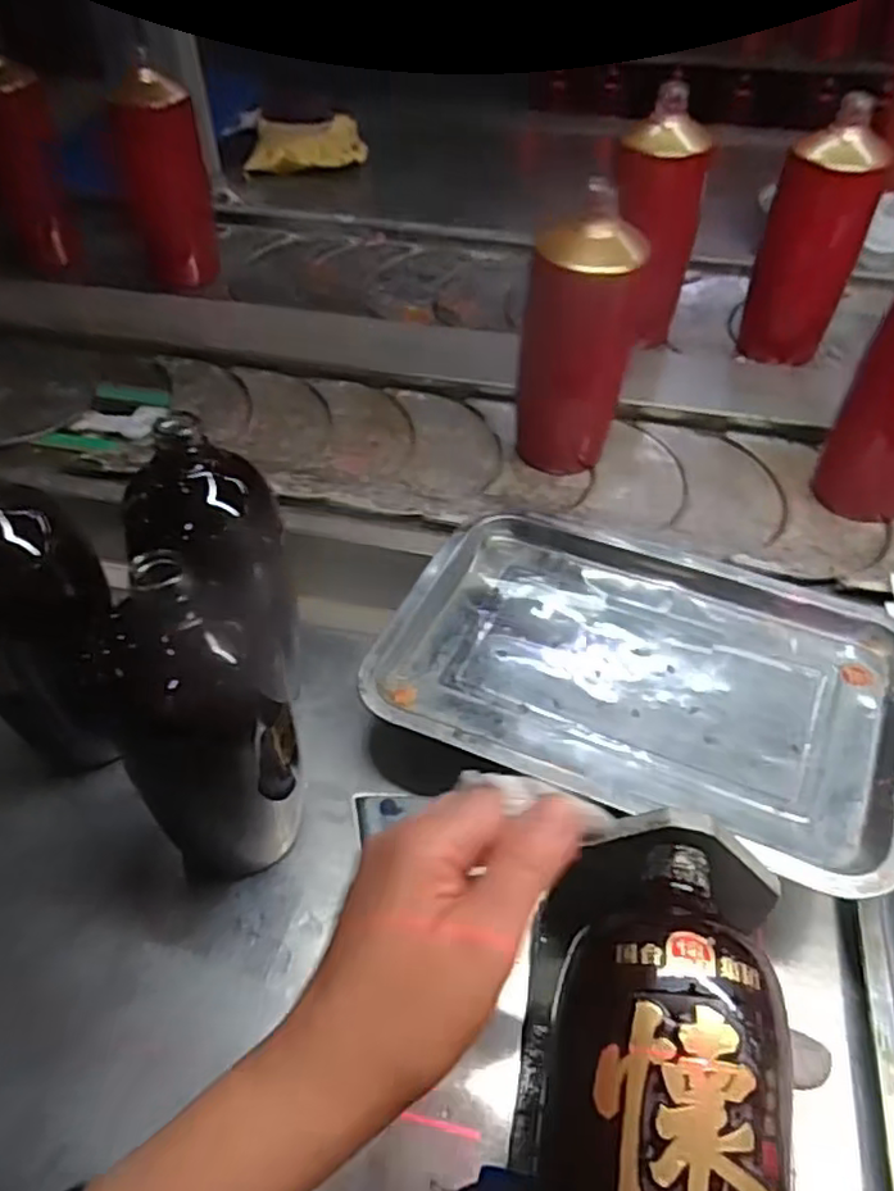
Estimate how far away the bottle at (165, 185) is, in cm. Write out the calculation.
Opposite edges: (137, 50), (188, 292)
True size ≈ 27.8 cm
Size in pixels = sqrt((188 - 137)^2 + (292 - 50)^2) = 247 px
Focal length ≈ 780 px
Depth = focal length * true size / size in pixels = 780 * 27.8 / 247 = 87.8 cm
